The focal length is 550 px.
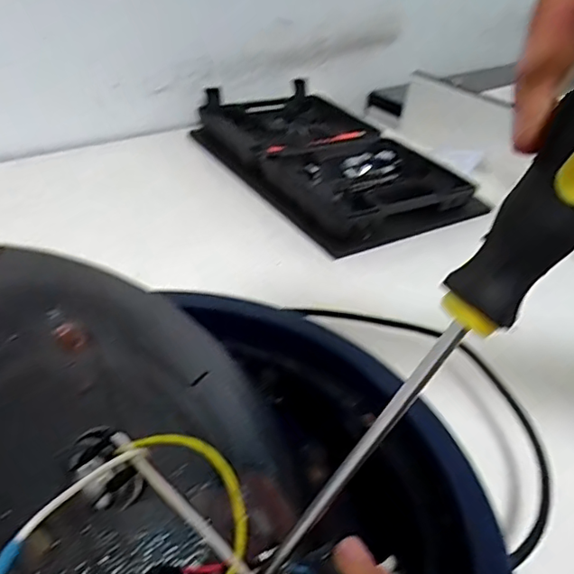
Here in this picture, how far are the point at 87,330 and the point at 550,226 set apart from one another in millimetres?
193

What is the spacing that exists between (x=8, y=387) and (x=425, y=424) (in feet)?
0.64

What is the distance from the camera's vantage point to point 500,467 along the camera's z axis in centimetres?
38.4

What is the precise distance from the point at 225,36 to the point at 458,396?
631mm

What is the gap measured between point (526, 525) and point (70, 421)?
0.27m

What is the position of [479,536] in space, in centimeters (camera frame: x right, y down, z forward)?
(8.4, 10.9, 24.2)

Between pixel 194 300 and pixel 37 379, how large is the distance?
13.9cm

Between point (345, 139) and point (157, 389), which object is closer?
point (157, 389)

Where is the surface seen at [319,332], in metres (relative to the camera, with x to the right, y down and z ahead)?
(0.019, 0.028, 0.336)

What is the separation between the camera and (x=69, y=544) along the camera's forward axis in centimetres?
18.2

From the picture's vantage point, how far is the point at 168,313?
30.6cm

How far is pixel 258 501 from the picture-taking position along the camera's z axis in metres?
0.26

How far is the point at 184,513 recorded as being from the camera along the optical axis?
188mm

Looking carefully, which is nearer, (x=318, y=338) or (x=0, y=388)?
(x=0, y=388)

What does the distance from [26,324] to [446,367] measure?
13.15 inches

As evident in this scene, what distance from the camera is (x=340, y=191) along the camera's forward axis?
2.008ft

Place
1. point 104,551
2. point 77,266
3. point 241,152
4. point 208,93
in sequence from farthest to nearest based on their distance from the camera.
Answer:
1. point 208,93
2. point 241,152
3. point 77,266
4. point 104,551

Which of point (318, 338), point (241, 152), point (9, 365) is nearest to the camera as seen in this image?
point (9, 365)

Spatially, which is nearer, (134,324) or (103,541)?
(103,541)

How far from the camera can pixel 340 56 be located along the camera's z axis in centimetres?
100.7

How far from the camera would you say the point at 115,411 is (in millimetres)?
230

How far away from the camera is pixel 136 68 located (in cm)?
79.6

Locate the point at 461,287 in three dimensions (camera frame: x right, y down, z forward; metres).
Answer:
(0.051, 0.000, 0.160)
